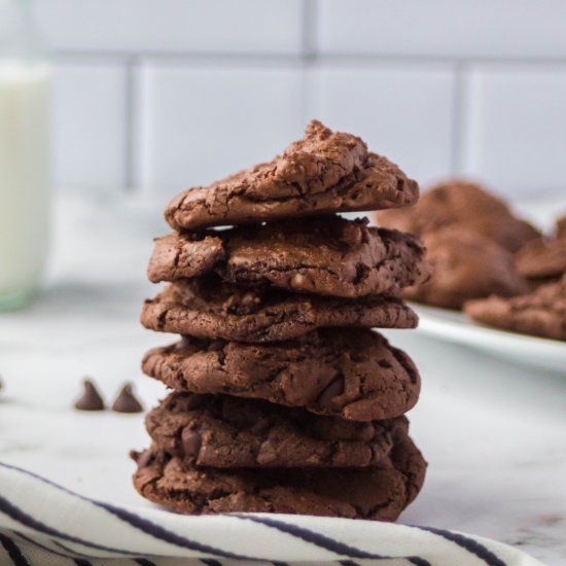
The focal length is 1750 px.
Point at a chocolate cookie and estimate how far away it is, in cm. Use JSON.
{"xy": [286, 486], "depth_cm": 43.4}
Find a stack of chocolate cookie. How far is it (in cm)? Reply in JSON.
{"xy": [284, 341], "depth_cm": 42.3}
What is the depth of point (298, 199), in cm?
41.1
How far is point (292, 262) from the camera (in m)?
0.412
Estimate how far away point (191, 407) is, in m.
0.443
